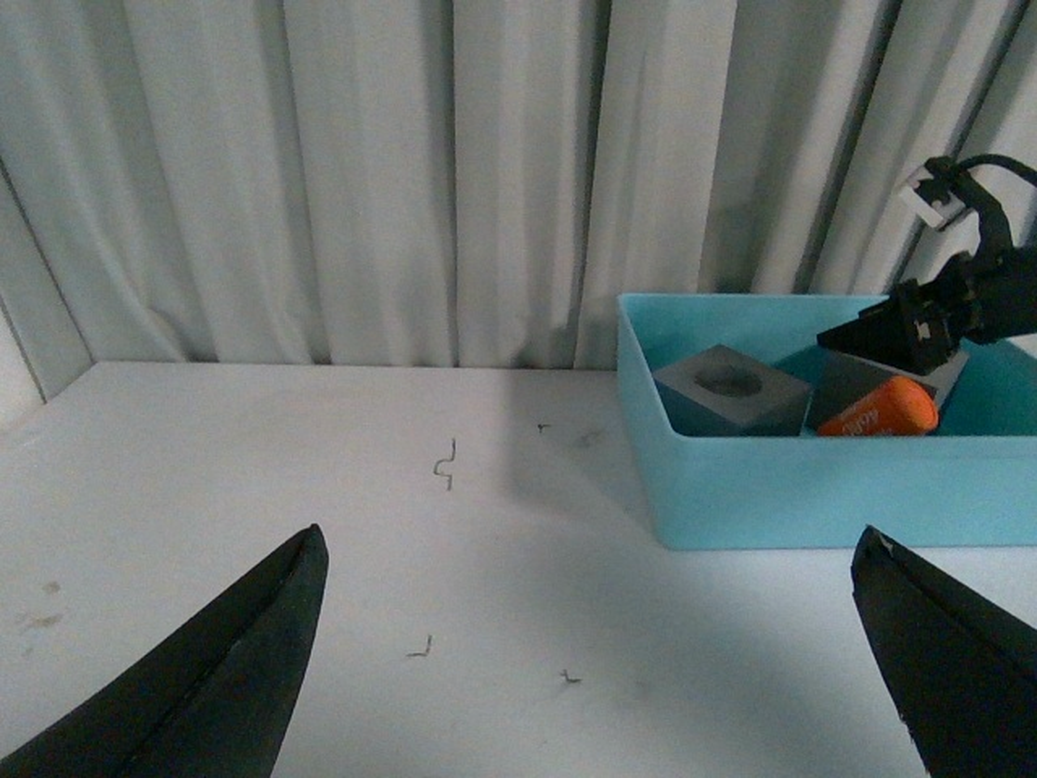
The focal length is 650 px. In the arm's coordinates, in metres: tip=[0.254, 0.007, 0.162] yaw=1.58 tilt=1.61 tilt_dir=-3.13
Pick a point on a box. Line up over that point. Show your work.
Box: pixel (692, 485)
Spot straight below the gripper: below the image
Offset right in the image ≈ 0.112 m
Offset up in the image ≈ 0.269 m
Image right, in the arm's axes = (cos(yaw), sin(yaw)) = (cos(1.58), sin(1.58)) = (-0.009, 1.000)
Image up, in the arm's axes = (-sin(yaw), cos(yaw)) = (-1.000, -0.009)
Move = offset right · image right + offset up · image up = 0.112 · (-0.009, 1.000) + 0.269 · (-1.000, -0.009) = (-0.270, 0.110) m
Goal = tip + move = (0.254, 0.007) + (-0.270, 0.110) = (-0.016, 0.117) m
Distance to move = √((-0.270)² + 0.110²) = 0.292 m
Already lined up (within 0.02 m)? 0.292 ≥ 0.02, so no
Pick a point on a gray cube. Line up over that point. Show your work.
Gray cube: pixel (718, 393)
Spot straight below the gripper: below the image
Offset right in the image ≈ 0.151 m
Offset up in the image ≈ 0.363 m
Image right, in the arm's axes = (cos(yaw), sin(yaw)) = (cos(1.58), sin(1.58)) = (-0.009, 1.000)
Image up, in the arm's axes = (-sin(yaw), cos(yaw)) = (-1.000, -0.009)
Move = offset right · image right + offset up · image up = 0.151 · (-0.009, 1.000) + 0.363 · (-1.000, -0.009) = (-0.364, 0.148) m
Goal = tip + move = (0.254, 0.007) + (-0.364, 0.148) = (-0.110, 0.155) m
Distance to move = √((-0.364)² + 0.148²) = 0.393 m
Already lined up (within 0.02 m)? 0.393 ≥ 0.02, so no
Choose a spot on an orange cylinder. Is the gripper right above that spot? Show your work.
Orange cylinder: pixel (895, 409)
Spot straight below the gripper: below the image
Offset right in the image ≈ 0.258 m
Offset up in the image ≈ 0.311 m
Image right, in the arm's axes = (cos(yaw), sin(yaw)) = (cos(1.58), sin(1.58)) = (-0.009, 1.000)
Image up, in the arm's axes = (-sin(yaw), cos(yaw)) = (-1.000, -0.009)
Move = offset right · image right + offset up · image up = 0.258 · (-0.009, 1.000) + 0.311 · (-1.000, -0.009) = (-0.313, 0.255) m
Goal = tip + move = (0.254, 0.007) + (-0.313, 0.255) = (-0.059, 0.262) m
Distance to move = √((-0.313)² + 0.255²) = 0.404 m
Lined up (within 0.02 m)? 0.404 ≥ 0.02, so no
